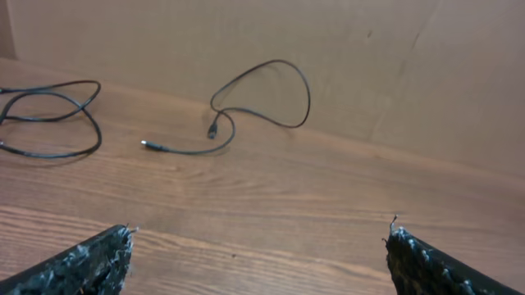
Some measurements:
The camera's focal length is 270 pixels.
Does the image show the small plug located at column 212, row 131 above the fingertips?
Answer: yes
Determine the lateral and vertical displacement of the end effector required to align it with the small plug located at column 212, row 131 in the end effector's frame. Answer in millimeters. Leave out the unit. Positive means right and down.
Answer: [-97, 122]
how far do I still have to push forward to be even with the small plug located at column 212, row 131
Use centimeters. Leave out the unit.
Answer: 39.6
